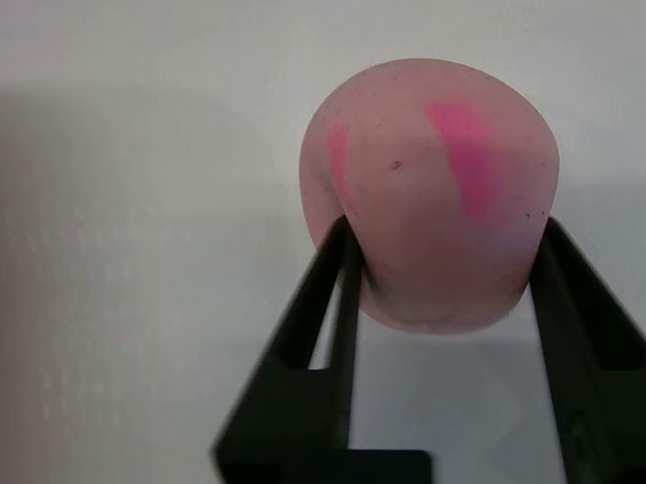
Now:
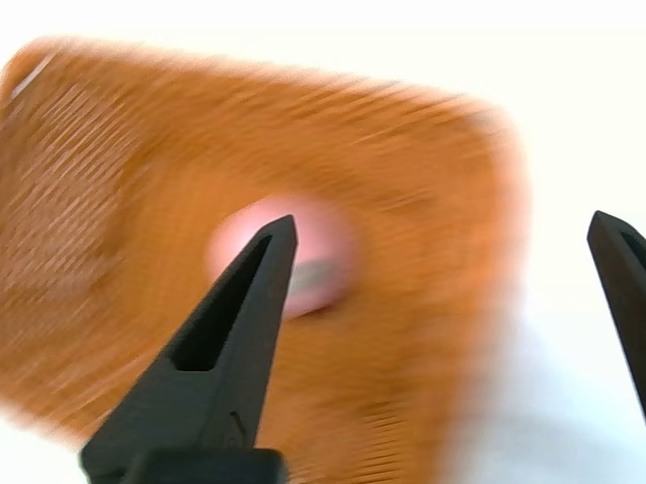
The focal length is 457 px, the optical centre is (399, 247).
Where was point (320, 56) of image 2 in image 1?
out of view
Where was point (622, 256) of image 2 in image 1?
on the gripper
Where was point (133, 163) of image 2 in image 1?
out of view
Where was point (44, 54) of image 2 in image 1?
out of view
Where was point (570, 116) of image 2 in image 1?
out of view
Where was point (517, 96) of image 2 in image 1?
out of view
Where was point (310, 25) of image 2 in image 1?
out of view
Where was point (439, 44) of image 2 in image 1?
out of view
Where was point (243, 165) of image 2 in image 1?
out of view
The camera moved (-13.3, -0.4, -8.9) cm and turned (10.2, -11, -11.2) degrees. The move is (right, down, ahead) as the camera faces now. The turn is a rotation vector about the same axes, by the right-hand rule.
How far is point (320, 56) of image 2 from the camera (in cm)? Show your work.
Match in image 1: out of view, so can't triangulate
Estimated depth ~ 30.9 cm
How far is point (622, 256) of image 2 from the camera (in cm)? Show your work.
Match in image 1: it moves with the camera, so can't triangulate
Estimated depth ~ 11.0 cm
